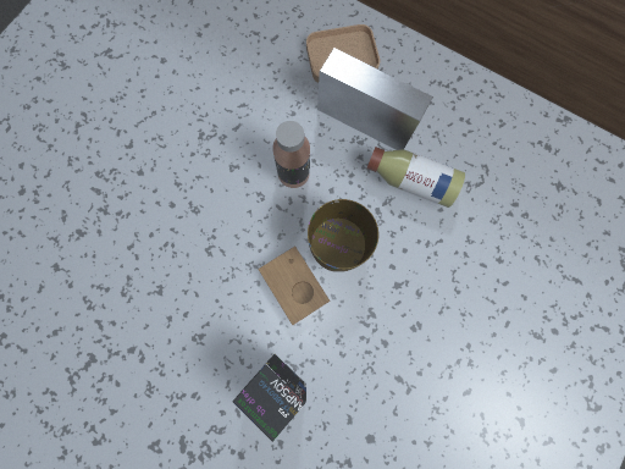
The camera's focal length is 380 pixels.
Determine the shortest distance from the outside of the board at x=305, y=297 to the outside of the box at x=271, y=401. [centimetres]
4.0 cm
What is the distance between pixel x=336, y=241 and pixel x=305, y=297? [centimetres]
8.0 cm
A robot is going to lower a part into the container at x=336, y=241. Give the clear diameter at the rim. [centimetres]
7.7 cm
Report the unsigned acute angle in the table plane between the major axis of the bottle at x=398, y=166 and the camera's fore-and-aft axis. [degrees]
72 deg
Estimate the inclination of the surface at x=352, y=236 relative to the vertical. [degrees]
90 deg
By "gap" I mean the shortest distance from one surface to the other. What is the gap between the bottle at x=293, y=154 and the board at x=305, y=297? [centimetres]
8.1 cm
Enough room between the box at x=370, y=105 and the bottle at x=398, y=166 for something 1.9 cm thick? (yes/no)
no
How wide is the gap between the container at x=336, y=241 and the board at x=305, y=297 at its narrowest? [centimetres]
1.2 cm
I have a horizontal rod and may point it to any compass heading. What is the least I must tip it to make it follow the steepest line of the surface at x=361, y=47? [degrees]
0 deg
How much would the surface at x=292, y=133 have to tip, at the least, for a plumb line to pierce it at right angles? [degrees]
0 deg
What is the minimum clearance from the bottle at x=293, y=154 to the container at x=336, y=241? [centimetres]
5.4 cm
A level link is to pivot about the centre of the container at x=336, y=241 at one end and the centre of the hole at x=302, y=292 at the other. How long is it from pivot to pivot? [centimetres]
7.6 cm
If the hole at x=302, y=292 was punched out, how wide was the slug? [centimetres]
2.7 cm
